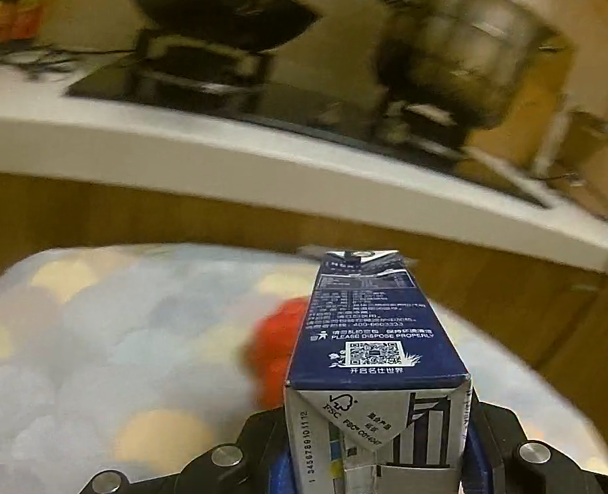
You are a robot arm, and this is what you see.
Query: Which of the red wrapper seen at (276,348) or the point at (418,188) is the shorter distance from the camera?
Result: The red wrapper seen at (276,348)
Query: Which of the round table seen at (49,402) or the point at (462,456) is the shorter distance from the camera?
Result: The point at (462,456)
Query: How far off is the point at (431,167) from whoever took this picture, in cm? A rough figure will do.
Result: 51cm
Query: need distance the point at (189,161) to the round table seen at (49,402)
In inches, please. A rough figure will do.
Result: 9in
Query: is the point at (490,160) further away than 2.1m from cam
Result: No
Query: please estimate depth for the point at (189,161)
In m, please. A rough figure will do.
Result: 0.34m
